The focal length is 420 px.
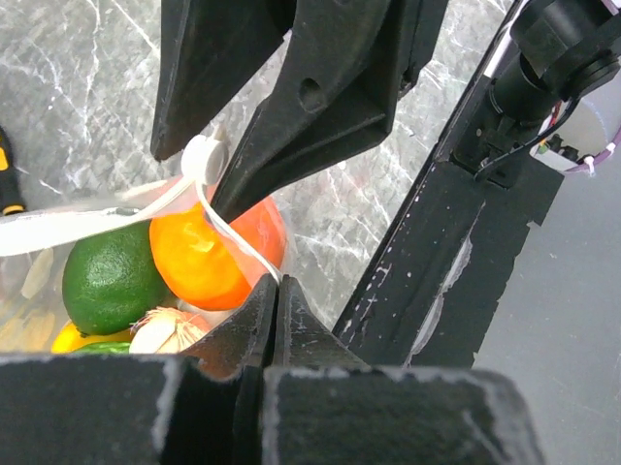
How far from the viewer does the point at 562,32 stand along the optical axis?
0.330 metres

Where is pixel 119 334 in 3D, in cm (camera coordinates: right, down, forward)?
(-11.1, 5.9, 23.9)

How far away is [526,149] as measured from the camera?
1.404ft

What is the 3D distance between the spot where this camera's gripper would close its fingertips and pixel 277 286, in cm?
1.8

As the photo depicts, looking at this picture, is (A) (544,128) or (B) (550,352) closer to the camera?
(B) (550,352)

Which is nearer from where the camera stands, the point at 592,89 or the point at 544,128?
the point at 592,89

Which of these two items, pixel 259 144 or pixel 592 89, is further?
pixel 592 89

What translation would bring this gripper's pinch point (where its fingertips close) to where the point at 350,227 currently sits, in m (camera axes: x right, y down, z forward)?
(0.049, -0.024, 0.261)

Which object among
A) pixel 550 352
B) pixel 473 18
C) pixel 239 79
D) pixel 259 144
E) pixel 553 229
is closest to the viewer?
pixel 259 144

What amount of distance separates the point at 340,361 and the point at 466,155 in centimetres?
40.0

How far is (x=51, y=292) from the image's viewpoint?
0.369 meters

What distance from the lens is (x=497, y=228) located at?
41.7 centimetres

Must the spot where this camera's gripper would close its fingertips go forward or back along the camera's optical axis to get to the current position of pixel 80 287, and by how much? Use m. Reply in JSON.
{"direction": "forward", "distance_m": 0.079}

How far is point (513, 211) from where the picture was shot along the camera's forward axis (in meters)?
0.424

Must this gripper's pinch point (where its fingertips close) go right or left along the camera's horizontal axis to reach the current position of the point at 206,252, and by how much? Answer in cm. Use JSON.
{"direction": "left", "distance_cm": 4.1}

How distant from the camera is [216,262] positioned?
204 mm

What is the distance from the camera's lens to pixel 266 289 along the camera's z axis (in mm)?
123

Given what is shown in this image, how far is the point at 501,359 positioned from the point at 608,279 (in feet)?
0.463

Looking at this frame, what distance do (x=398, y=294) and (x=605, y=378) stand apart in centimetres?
20.4

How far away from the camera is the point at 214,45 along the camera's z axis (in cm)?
14.0

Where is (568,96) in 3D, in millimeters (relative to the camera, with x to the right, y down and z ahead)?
(222, -118, 364)

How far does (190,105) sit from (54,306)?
0.993ft

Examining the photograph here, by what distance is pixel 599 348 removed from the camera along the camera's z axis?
39.3cm

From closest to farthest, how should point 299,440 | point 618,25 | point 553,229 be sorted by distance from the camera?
point 299,440 < point 618,25 < point 553,229

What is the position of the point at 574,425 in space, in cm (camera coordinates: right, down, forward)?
(23.4, 17.1, 37.2)

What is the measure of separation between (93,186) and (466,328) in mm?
379
